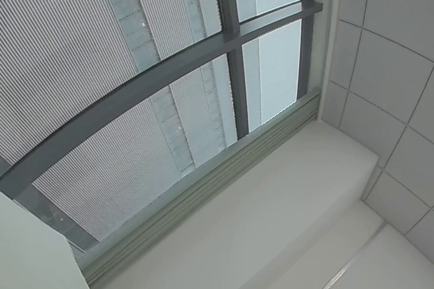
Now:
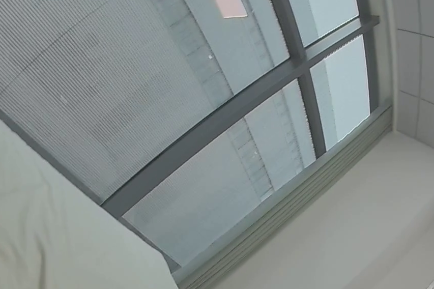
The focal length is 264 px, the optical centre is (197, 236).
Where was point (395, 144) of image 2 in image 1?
[318, 132]
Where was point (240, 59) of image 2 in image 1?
[173, 28]
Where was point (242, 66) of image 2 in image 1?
[173, 35]
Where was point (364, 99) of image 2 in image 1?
[292, 84]
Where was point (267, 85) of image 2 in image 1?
[194, 56]
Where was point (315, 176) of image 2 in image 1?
[236, 157]
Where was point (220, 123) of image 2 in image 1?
[136, 93]
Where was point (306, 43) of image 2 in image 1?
[242, 19]
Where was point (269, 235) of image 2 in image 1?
[185, 216]
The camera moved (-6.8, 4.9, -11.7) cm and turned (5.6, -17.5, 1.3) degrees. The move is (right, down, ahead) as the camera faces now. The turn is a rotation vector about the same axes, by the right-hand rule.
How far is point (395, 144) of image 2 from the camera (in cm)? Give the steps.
Match in image 1: (318, 132)
Lens distortion: too large to triangulate
Depth by eye ≈ 218.1 cm
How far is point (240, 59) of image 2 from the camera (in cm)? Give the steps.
Match in image 1: (173, 28)
Lens distortion: too large to triangulate
Depth by eye ≈ 146.6 cm
